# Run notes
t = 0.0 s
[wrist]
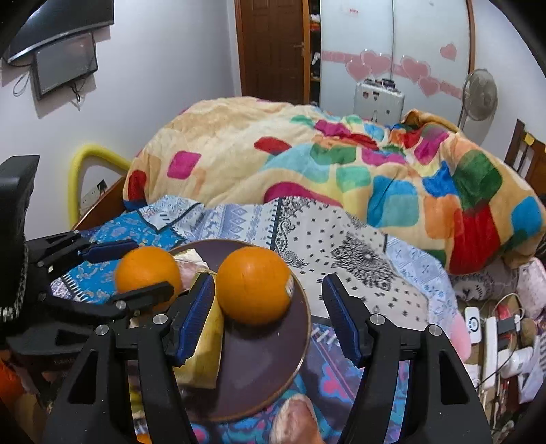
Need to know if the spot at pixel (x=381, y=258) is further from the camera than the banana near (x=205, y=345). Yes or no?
yes
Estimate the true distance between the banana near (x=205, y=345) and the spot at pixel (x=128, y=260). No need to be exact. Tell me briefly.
Roughly 4 inches.
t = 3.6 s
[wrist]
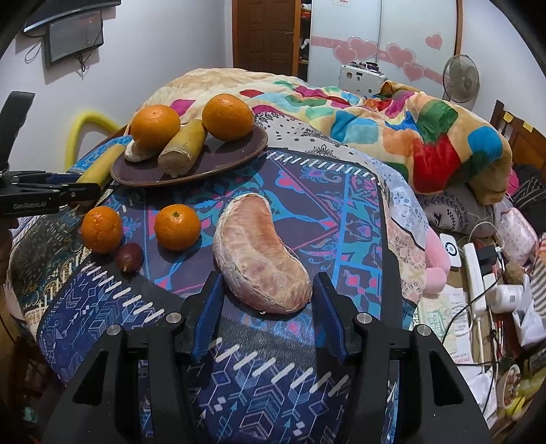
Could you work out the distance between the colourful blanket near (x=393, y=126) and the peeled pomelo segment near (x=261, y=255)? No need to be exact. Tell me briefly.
~22 inches
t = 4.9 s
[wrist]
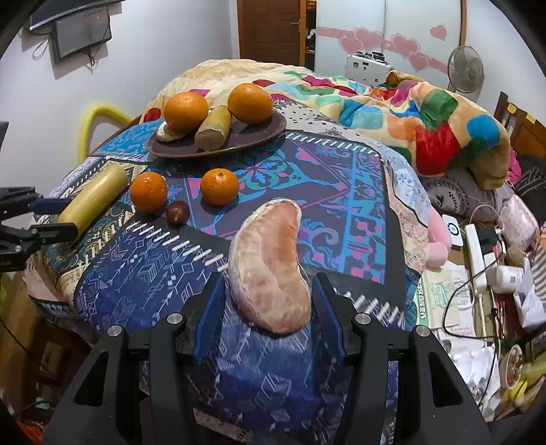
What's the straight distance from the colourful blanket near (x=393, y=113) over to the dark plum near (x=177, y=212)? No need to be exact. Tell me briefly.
The distance is about 24 inches.
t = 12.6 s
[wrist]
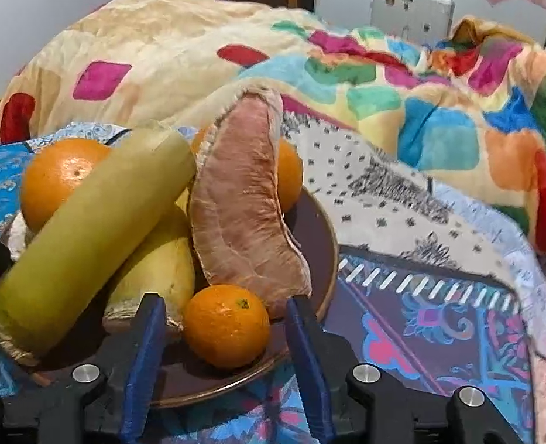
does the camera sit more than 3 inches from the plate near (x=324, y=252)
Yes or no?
yes
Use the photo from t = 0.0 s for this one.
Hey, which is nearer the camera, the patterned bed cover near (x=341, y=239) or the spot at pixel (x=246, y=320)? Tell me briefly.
Looks like the spot at pixel (x=246, y=320).
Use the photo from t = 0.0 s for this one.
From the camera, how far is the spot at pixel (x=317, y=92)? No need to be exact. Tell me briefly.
61 inches or so.
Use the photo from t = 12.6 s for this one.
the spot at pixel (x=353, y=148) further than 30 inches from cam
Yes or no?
no
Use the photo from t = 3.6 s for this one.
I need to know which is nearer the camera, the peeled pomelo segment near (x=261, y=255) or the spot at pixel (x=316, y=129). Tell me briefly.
It's the peeled pomelo segment near (x=261, y=255).
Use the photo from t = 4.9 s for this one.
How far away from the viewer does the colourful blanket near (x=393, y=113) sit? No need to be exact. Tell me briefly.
The camera is 18 inches from the colourful blanket near (x=393, y=113).
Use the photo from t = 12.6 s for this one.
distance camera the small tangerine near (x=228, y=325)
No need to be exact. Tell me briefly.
Somewhere near 5 inches.
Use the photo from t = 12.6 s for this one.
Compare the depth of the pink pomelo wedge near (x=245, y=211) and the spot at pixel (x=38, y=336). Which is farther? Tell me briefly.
The pink pomelo wedge near (x=245, y=211) is further.
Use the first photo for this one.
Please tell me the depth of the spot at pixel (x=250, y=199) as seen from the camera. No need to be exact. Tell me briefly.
15 inches, roughly.
